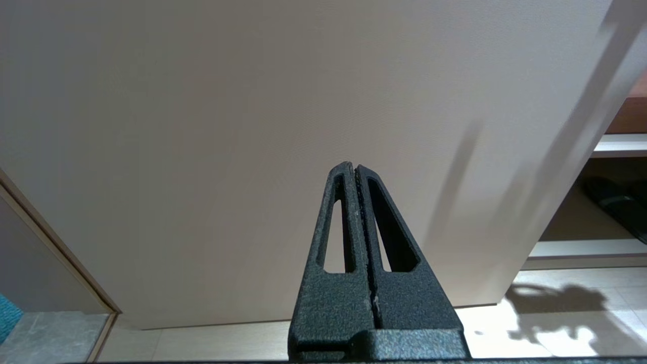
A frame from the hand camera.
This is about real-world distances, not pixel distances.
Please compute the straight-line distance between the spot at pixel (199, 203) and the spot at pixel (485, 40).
approx. 483 millimetres
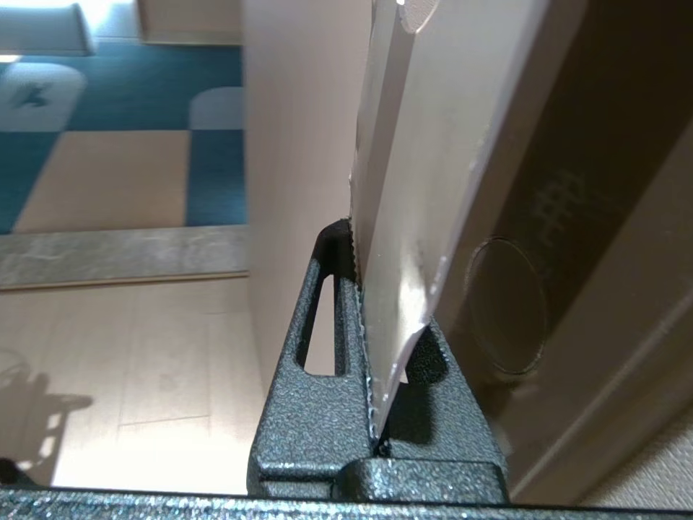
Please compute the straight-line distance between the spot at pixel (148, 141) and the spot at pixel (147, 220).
approx. 525 millimetres
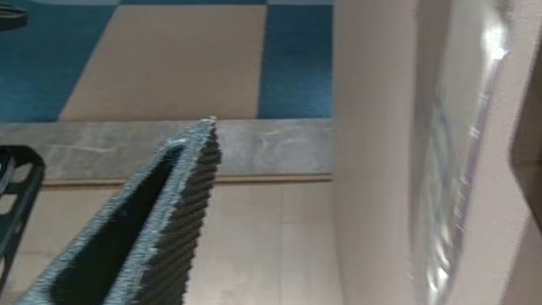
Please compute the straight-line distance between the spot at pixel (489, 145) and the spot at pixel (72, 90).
approx. 1653 millimetres
